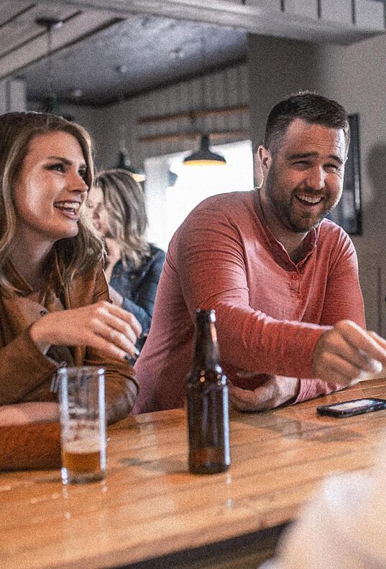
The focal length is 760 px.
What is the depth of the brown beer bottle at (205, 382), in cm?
125.4
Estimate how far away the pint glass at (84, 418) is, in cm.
122.5
